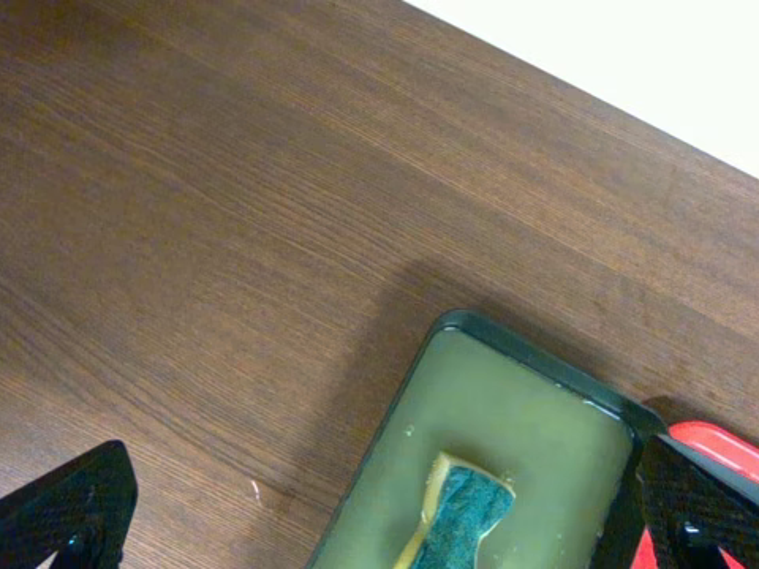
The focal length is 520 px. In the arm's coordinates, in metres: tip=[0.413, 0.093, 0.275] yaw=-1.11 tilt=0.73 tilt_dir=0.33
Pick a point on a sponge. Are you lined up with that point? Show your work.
Sponge: pixel (468, 498)
Going straight down, the gripper lands at: (343, 437)
Offset right in the image ≈ 0.082 m
Offset up in the image ≈ -0.037 m
Image right, in the arm's axes = (cos(yaw), sin(yaw)) = (cos(-1.11), sin(-1.11)) = (0.445, -0.896)
Image up, in the arm's axes = (-sin(yaw), cos(yaw)) = (0.896, 0.445)
Move = offset right × image right + offset up × image up = 0.082 × (0.445, -0.896) + (-0.037) × (0.896, 0.445) = (0.003, -0.090) m
Goal = tip + move = (0.413, 0.093) + (0.003, -0.090) = (0.416, 0.003) m
Distance to move = √(0.003² + (-0.090)²) = 0.090 m
Lined up (within 0.02 m)? 0.090 ≥ 0.02, so no
